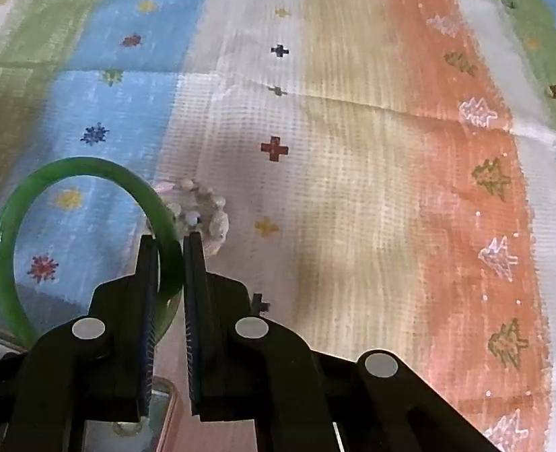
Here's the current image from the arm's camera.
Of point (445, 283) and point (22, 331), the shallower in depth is point (22, 331).
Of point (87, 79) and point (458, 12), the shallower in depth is point (87, 79).
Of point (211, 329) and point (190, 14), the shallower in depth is point (211, 329).
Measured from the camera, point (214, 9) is 37.3 centimeters away.
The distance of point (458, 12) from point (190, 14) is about 32.3 centimeters.
